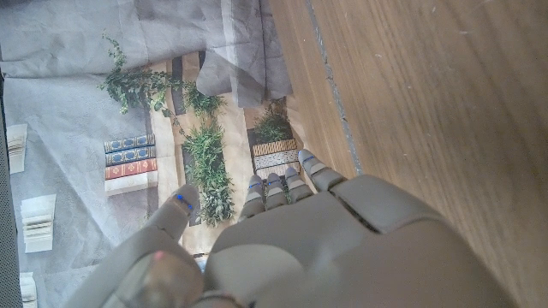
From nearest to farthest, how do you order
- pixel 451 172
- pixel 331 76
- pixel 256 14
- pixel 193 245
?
pixel 451 172 < pixel 331 76 < pixel 193 245 < pixel 256 14

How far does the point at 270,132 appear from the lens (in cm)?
52.4

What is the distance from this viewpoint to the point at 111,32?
591mm

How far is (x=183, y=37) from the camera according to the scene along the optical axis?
58.7 centimetres

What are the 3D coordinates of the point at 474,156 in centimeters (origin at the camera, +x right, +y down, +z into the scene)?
(11.7, -0.1, 11.0)

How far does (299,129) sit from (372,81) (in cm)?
35.1

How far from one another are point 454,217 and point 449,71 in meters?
0.090

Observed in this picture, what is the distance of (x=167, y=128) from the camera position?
1.741 ft

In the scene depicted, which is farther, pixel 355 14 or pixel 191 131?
pixel 191 131

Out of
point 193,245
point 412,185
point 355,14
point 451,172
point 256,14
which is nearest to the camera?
point 451,172

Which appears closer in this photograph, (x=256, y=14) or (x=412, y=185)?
(x=412, y=185)

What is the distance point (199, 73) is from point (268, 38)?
0.226 metres

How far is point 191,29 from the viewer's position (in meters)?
0.586

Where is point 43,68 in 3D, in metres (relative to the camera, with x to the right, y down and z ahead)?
(-0.685, -0.252, 0.582)

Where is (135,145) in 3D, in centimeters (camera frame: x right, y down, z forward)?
(-37.0, -3.4, 52.9)

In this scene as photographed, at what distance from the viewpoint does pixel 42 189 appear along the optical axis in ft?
1.698

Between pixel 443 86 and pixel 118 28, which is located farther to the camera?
pixel 118 28

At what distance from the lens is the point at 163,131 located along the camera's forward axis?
53.1cm

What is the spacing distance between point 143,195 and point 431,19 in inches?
23.96

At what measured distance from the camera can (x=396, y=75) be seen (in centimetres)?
15.2

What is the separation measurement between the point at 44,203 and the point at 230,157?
50.4 cm

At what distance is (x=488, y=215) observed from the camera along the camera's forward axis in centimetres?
11.1

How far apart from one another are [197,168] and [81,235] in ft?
1.093
